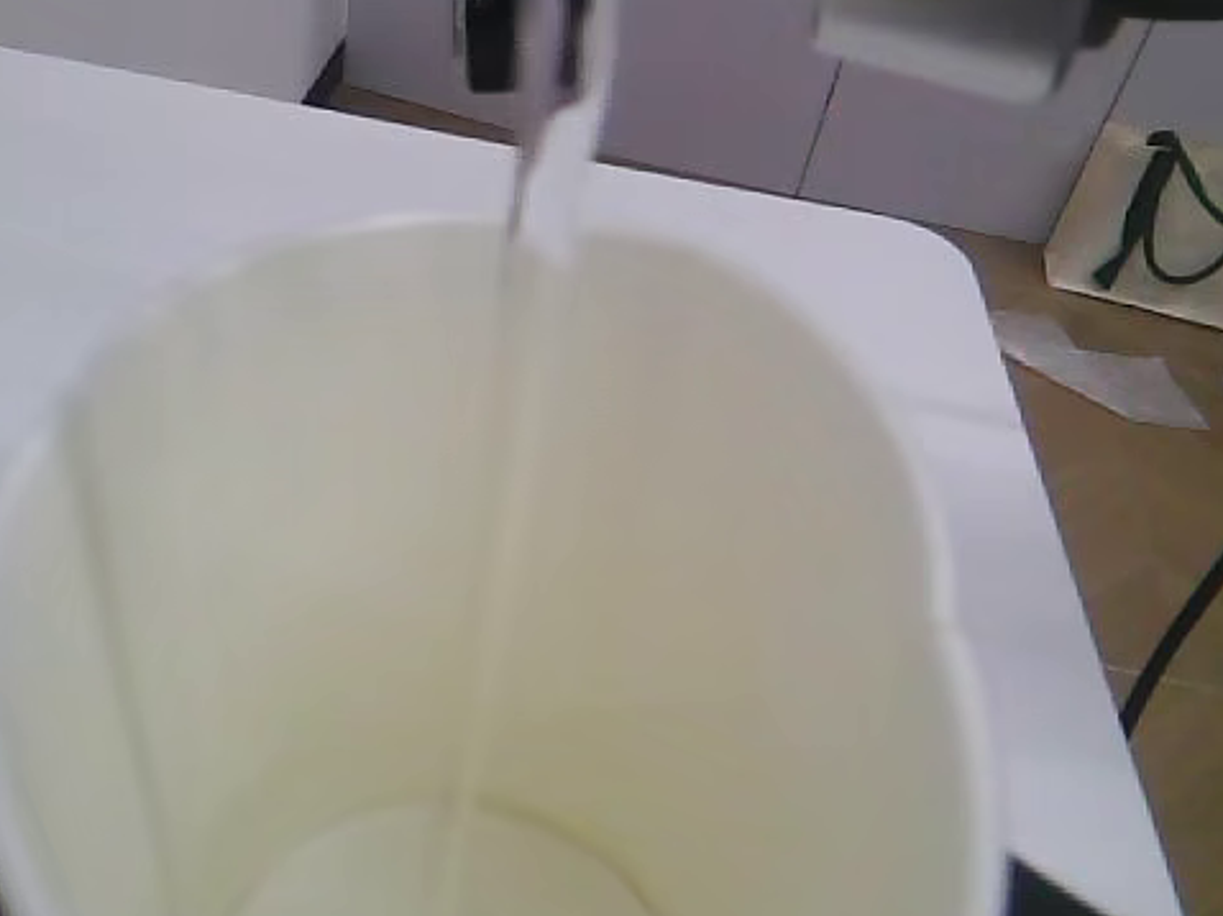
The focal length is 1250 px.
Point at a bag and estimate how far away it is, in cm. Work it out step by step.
Location: (1152, 234)
Opposite edges: (1144, 307), (1185, 145)
Apparent span = √((1185 − 1144)² + (307 − 145)²) = 167 px
True span ≈ 25.2 cm
Depth = focal length × true span / apparent span = 1250 × 25.2 / 167 = 188.6 cm
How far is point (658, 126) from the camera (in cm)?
206.0
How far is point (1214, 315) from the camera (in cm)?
200.7
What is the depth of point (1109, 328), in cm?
194.9
